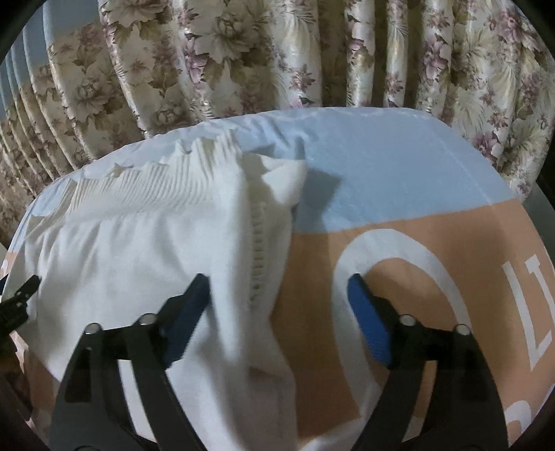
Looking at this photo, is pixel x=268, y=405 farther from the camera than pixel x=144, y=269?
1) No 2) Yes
1) No

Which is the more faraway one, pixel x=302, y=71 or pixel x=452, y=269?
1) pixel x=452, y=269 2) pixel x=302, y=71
2) pixel x=302, y=71

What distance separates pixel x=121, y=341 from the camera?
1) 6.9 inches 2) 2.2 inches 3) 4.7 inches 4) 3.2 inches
2) 2.2 inches

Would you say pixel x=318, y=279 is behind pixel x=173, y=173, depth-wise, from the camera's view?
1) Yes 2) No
2) No

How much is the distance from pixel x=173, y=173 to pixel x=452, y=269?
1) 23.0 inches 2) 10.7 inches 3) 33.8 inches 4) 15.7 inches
2) 10.7 inches

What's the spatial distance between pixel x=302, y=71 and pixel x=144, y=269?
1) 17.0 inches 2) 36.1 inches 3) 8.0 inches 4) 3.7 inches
1) 17.0 inches

